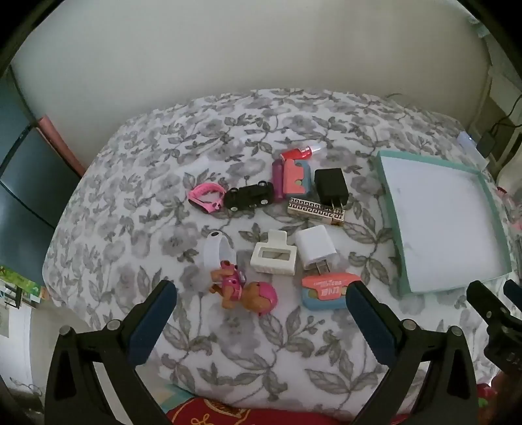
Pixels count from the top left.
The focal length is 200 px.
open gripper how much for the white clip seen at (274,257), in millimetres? About 52 mm across.
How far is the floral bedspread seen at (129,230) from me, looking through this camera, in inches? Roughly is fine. 13 in from the camera.
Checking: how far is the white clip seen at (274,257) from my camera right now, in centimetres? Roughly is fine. Estimated at 25 cm.
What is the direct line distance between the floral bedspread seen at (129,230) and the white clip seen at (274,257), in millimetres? Best guess: 283 mm.
